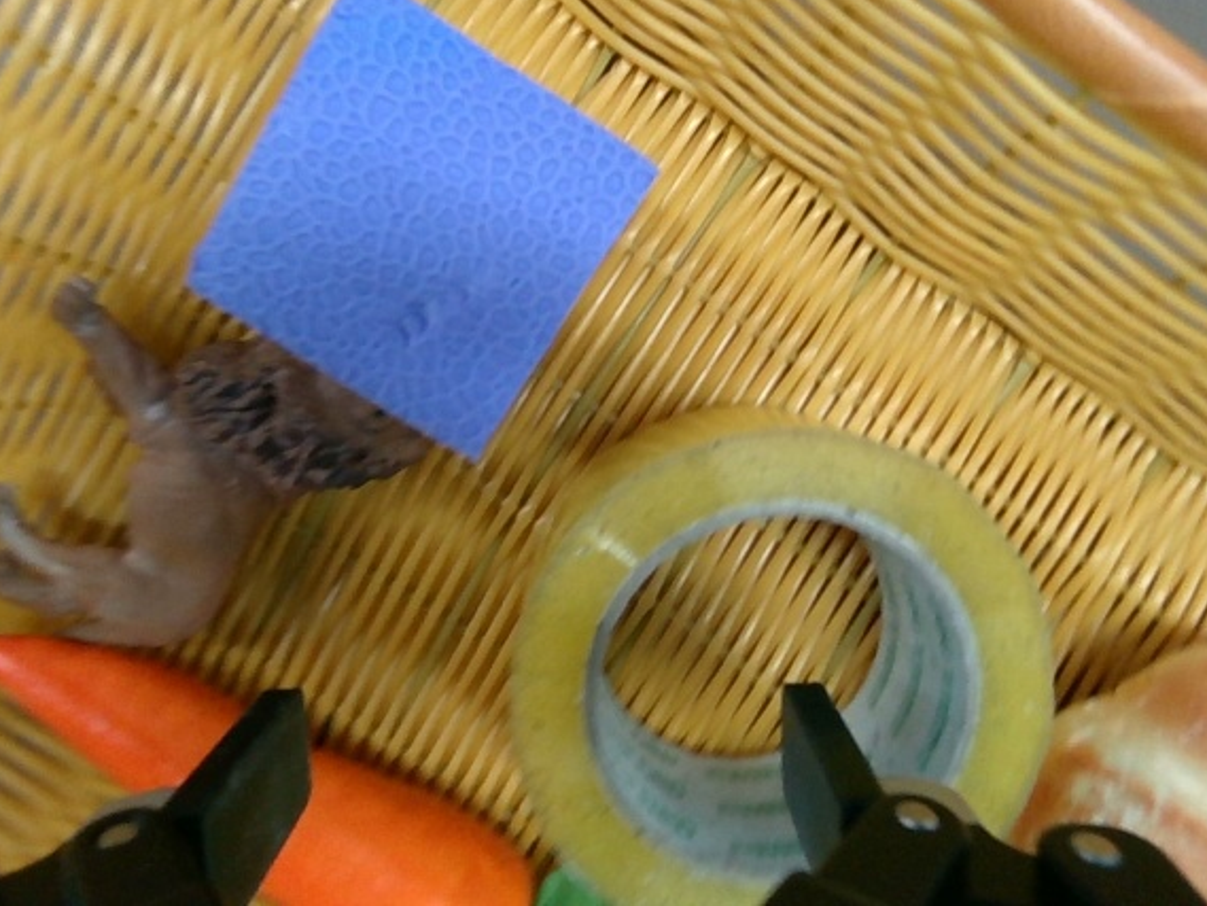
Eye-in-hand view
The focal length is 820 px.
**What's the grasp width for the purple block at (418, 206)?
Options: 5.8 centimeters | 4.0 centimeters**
5.8 centimeters

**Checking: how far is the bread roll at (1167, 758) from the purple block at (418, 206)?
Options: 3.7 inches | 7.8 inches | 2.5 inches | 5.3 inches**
7.8 inches

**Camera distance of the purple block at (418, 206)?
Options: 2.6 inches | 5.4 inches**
5.4 inches

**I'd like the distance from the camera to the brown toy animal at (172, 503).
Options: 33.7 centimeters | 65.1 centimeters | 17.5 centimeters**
17.5 centimeters

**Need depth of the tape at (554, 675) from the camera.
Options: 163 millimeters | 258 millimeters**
163 millimeters

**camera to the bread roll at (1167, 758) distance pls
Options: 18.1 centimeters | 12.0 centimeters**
18.1 centimeters

